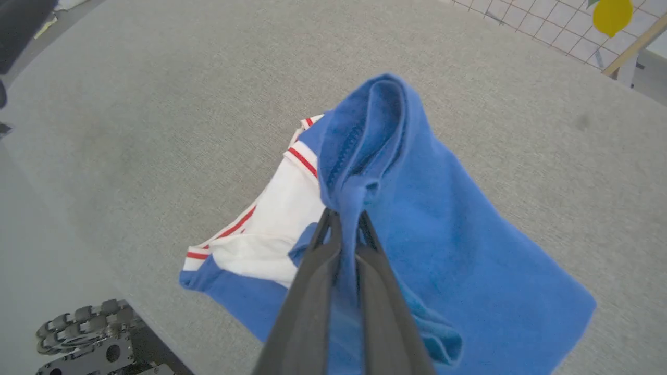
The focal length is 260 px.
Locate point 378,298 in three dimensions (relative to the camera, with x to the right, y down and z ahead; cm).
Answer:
(1.1, 2.8, 6.5)

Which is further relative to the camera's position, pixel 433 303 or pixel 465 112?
pixel 465 112

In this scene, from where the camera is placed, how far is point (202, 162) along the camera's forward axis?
0.815 feet

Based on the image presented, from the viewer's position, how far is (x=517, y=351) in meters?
0.167

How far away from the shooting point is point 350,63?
0.280 meters

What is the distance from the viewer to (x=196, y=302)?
0.209 meters

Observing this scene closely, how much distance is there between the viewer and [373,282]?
0.226ft

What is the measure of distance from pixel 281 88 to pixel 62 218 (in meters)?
0.263

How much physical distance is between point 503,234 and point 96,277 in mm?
346

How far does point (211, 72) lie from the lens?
0.287m

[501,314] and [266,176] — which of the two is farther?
[266,176]

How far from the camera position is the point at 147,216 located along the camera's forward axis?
240 millimetres

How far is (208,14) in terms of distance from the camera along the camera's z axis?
1.081 feet

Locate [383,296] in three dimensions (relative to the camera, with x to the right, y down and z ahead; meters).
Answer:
(0.013, 0.028, 0.064)

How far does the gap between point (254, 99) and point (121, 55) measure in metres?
0.207

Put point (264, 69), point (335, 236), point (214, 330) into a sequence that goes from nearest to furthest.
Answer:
point (335, 236) < point (214, 330) < point (264, 69)

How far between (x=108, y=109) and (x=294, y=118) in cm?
22.3

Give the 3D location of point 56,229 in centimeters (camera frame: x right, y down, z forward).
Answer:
(-28.3, 4.4, 24.9)

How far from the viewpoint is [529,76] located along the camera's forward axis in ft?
0.895

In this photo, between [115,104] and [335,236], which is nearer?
[335,236]

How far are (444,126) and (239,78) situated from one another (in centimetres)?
22.0

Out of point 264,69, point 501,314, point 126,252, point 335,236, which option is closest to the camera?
point 335,236

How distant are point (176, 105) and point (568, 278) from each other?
0.384m
